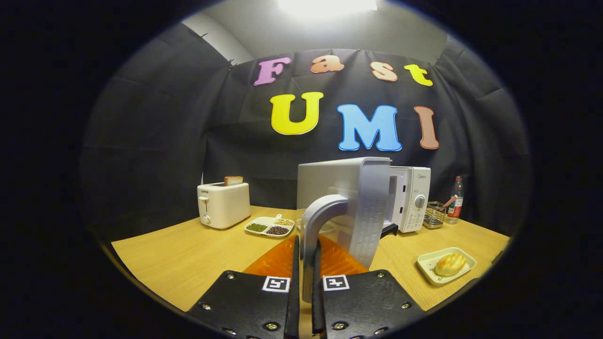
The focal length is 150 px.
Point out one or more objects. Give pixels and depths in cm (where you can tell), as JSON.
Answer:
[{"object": "divided dish", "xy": [269, 227], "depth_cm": 47.0}, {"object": "bottle", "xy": [458, 203]}, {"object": "yellowish bun", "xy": [451, 263]}]

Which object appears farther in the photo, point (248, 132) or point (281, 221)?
point (248, 132)

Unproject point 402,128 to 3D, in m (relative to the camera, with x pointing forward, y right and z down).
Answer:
(0.676, 0.516, -0.288)

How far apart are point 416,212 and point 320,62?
3.681 feet

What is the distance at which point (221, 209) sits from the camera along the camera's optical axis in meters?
0.430

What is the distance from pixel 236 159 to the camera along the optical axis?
81.7cm

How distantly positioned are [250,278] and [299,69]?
1.149 m

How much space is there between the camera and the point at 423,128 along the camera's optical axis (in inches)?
25.51

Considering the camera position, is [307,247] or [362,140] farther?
[362,140]

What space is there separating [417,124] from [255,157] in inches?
36.82

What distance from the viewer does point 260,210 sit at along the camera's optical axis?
2.325 ft

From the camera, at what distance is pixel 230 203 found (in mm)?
470

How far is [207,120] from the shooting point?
2.671 feet

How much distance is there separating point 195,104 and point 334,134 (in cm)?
87.7

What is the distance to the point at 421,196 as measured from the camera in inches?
13.87

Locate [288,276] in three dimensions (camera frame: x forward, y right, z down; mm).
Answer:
(73, -10, 69)

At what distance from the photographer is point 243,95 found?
839mm

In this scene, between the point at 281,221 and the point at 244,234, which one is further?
the point at 281,221
